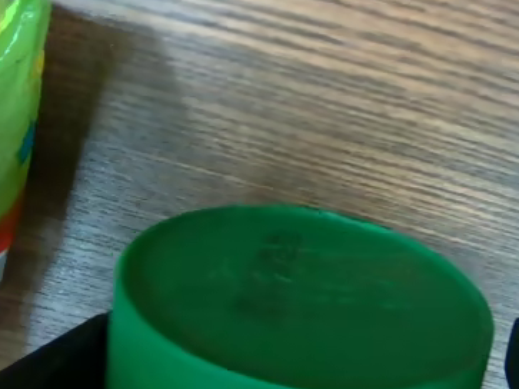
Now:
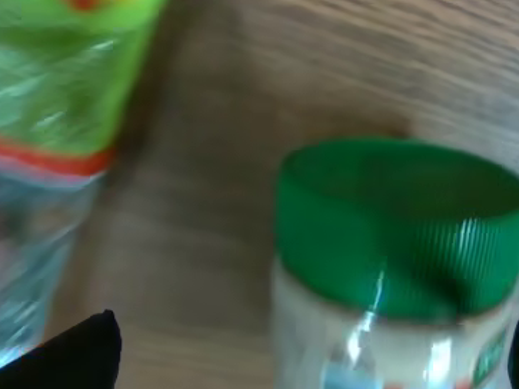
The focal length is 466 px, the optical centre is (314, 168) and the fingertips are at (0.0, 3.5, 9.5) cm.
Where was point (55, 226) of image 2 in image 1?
out of view
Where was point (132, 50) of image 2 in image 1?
[8, 104]
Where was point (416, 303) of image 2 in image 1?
out of view
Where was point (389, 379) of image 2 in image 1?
out of view
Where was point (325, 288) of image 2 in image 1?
out of view
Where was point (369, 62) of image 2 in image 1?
[338, 112]
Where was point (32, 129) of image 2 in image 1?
out of view
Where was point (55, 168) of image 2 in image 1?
out of view
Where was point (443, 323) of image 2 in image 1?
out of view
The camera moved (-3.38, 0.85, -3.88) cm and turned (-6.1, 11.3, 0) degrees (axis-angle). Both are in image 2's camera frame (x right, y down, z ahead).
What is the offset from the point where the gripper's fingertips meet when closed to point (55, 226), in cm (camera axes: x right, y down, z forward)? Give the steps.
In image 1: out of view, so can't triangulate
Depth ≈ 13.1 cm
Right of the camera = (x - centre x) * depth / focal length = (55 - 314) * 13.1 / 466 = -7.3 cm
Down from the camera = (y - centre y) * depth / focal length = (226 - 168) * 13.1 / 466 = 1.6 cm
Offset = (right, down, depth) - fingertips = (-7.3, 1.6, 13.1) - (0.0, 3.5, 9.5) = (-7.3, -1.9, 3.6) cm
Between the fingers? no
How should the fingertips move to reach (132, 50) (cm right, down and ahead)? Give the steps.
In image 1: (8, 104)
Lens distortion: small
With the camera's turn undone = (8, 104) rotated by (6.1, -11.3, 0) degrees = (-155, 36)
Parallax in x = -155 - 132 = -287 px
Pixels from centre = -155 - 314 = -469 px
Depth = (focal length * move right - pixels from centre * move ahead) / parallax = (466 * (-3.38) - (-469) * (-3.88)) / (-287) = (-1575.08 - 1819.72) / (-287) = -3394.8 / (-287) = 11.8 cm
Right of the camera = (x - centre x) * depth / focal length = (132 - 314) * 11.8 / 466 = -4.6 cm
Down from the camera = (y - centre y) * depth / focal length = (50 - 168) * 11.8 / 466 = -3.0 cm
Offset = (right, down, depth) - fingertips = (-4.6, -3.0, 11.8) - (0.0, 3.5, 9.5) = (-4.6, -6.5, 2.3) cm
Between the fingers? no
